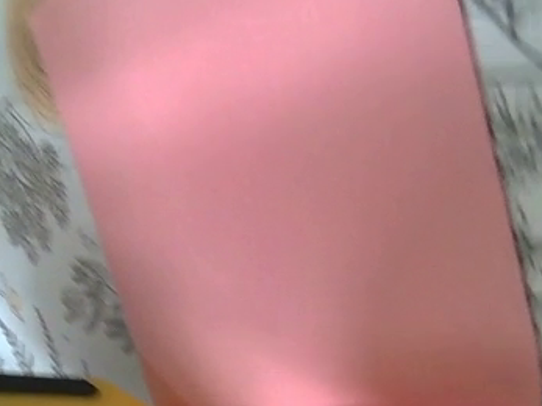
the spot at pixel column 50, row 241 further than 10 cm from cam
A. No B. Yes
B
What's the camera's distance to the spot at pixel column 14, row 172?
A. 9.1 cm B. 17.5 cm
B
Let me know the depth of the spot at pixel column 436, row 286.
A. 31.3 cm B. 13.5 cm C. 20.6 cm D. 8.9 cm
D
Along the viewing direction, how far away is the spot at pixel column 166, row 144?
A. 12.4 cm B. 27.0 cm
A
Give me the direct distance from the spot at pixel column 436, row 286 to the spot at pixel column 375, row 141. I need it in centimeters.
2.3 cm.
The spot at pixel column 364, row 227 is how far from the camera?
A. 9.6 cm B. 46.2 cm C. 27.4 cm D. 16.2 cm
A
